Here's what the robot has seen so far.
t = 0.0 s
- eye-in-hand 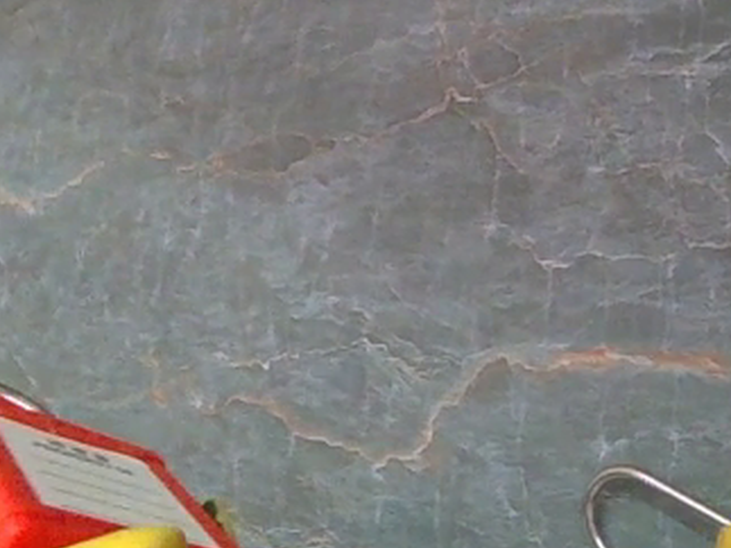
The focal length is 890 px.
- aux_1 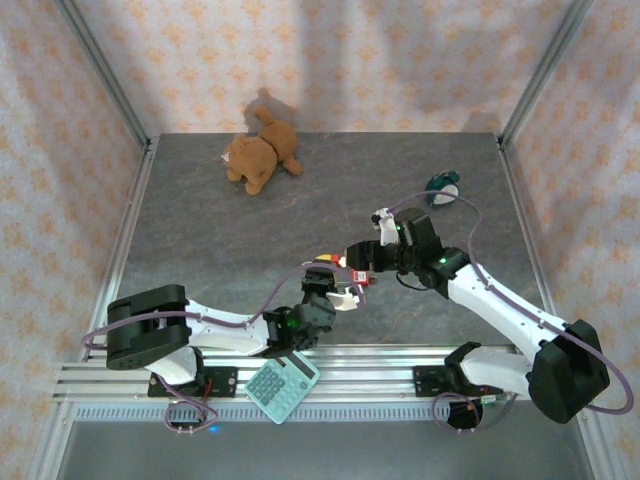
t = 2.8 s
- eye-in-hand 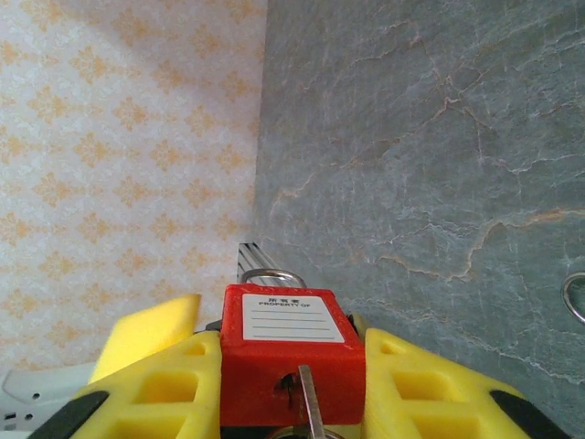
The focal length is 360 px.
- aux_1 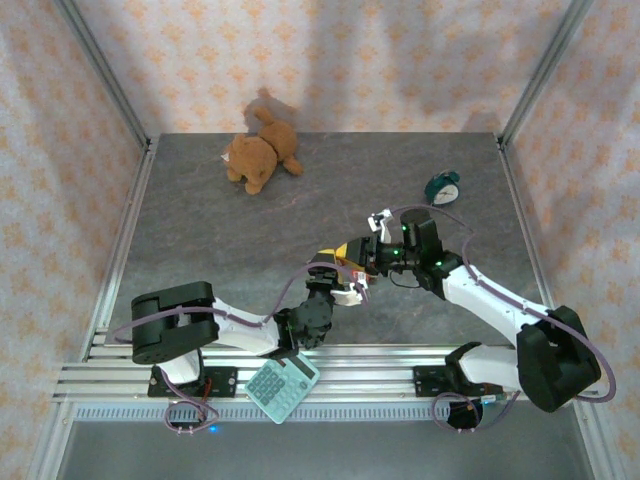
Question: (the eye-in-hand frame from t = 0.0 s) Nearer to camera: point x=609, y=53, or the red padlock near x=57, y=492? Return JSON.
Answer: {"answer": "red padlock near x=57, y=492"}

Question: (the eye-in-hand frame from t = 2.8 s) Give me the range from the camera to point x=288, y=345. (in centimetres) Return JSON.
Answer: {"answer_cm": 8.5}

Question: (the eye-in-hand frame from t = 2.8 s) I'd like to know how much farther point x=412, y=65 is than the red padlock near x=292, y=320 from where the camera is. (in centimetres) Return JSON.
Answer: {"answer_cm": 19.2}

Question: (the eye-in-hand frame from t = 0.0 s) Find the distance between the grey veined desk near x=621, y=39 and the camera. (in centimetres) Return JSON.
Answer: {"answer_cm": 26.4}

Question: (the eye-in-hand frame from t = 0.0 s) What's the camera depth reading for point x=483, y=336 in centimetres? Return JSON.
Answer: {"answer_cm": 27.8}

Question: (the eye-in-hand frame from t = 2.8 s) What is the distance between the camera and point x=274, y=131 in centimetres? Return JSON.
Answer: {"answer_cm": 57.8}

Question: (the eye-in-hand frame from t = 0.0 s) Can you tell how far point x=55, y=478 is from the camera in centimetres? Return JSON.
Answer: {"answer_cm": 11.8}

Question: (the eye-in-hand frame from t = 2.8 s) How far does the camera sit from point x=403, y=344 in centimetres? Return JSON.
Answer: {"answer_cm": 8.1}

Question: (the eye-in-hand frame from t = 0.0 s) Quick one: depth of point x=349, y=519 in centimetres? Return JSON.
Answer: {"answer_cm": 30.0}

